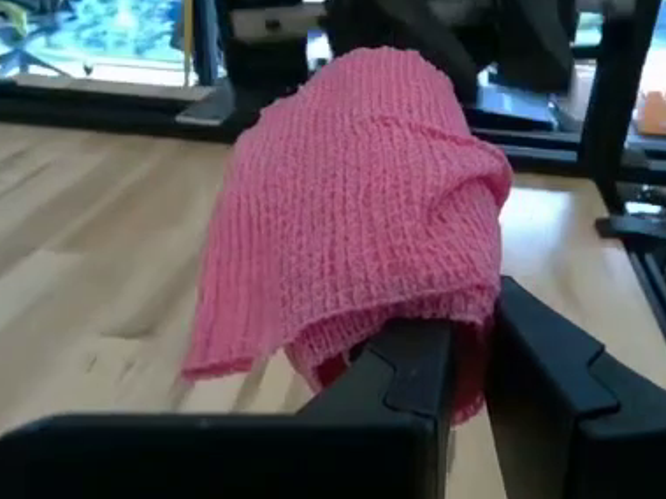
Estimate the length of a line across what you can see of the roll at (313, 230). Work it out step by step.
True size ≈ 5.6 cm
Edge pixels: (211, 220), (501, 251)
Size in pixels = √((501 − 211)² + (251 − 220)²) = 292 px
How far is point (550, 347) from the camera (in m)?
0.073
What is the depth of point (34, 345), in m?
0.336
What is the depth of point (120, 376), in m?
0.318
